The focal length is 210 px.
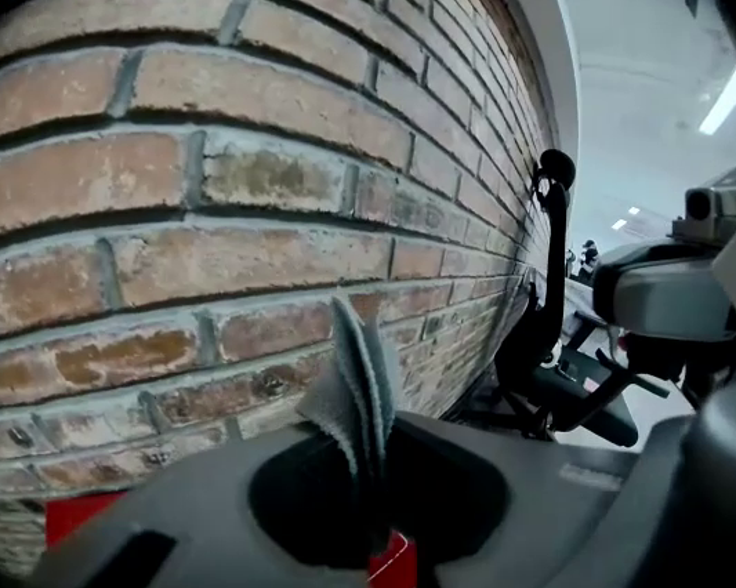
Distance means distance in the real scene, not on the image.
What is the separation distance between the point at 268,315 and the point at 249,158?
118mm

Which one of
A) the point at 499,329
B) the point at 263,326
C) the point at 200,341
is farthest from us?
the point at 499,329

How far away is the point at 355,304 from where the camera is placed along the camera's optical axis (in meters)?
0.23

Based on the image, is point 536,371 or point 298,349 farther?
point 536,371

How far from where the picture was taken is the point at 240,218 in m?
0.13

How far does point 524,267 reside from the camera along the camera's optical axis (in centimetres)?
91.7

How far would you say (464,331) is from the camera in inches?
21.05

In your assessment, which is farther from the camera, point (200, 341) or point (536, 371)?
point (536, 371)

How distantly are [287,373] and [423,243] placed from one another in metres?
0.23

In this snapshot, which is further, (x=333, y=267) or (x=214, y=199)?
(x=333, y=267)

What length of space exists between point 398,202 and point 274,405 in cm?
25.6

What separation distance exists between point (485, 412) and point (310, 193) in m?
1.09

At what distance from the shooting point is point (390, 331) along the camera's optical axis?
28.8 centimetres

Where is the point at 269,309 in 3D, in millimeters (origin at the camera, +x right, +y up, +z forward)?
(-80, -12, 161)

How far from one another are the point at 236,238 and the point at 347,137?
4.74 inches

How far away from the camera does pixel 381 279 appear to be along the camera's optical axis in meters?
0.24

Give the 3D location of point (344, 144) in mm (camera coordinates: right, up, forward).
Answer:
(-19, 125, 155)

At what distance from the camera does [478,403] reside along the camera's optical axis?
0.99 metres

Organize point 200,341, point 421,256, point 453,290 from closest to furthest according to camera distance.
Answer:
point 200,341
point 421,256
point 453,290

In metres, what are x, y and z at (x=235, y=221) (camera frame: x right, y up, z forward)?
(-0.089, 0.050, 0.124)

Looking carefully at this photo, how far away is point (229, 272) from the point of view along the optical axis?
0.432 feet

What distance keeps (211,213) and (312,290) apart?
0.10 m

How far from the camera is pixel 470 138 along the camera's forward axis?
27.0 centimetres
